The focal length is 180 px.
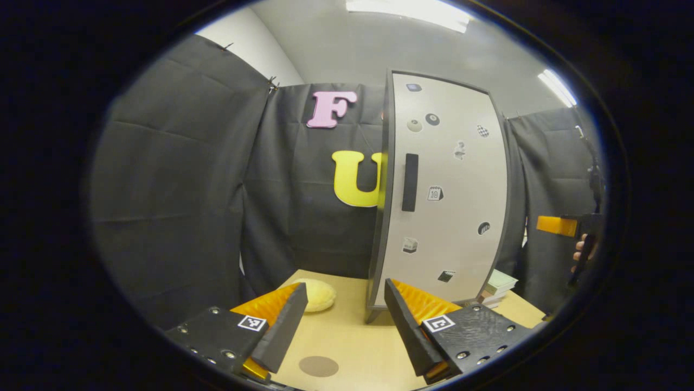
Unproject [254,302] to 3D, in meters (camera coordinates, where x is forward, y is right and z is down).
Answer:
(0.091, -0.067, 0.086)

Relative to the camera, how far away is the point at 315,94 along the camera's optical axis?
796 millimetres

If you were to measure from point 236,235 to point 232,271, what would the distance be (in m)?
0.231

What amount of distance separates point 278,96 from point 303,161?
1.731ft

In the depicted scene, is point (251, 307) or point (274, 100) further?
point (274, 100)

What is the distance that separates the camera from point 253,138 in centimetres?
80.8

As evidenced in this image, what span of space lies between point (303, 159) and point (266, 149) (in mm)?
213

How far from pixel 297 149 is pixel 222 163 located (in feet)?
1.372

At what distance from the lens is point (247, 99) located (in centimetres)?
79.0

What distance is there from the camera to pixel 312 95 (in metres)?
0.808

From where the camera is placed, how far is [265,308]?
3.40 inches

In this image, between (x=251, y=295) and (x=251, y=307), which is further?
(x=251, y=295)

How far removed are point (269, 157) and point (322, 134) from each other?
0.296 m

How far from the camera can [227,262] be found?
68.3 centimetres

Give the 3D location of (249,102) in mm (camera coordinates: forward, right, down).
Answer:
(790, -598, -660)

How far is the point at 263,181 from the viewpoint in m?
0.784

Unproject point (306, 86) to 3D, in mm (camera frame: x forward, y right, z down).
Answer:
(810, -237, -751)

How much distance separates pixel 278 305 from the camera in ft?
0.305

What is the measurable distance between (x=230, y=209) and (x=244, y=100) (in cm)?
76.9

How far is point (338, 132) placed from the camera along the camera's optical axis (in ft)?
2.651
